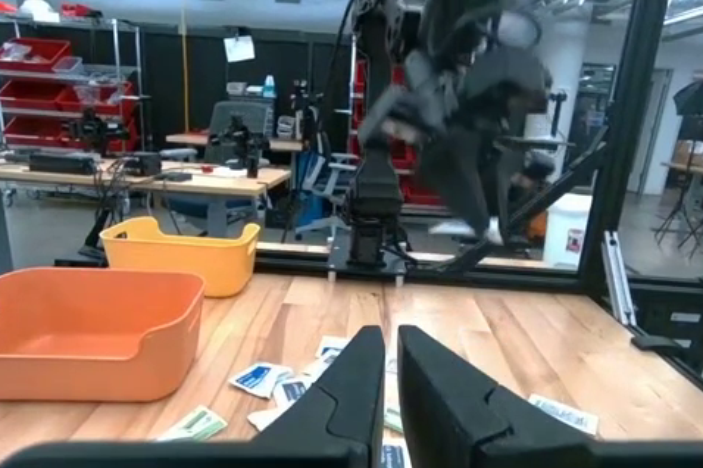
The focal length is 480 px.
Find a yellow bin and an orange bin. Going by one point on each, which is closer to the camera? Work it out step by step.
Yellow bin: at (141, 249), depth ≈ 62.6 cm
Orange bin: at (62, 334), depth ≈ 50.9 cm
Depths: 50.9 < 62.6
Closer to the camera: orange bin
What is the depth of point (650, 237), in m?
4.43
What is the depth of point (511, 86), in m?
0.36
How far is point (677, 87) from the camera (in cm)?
478.6
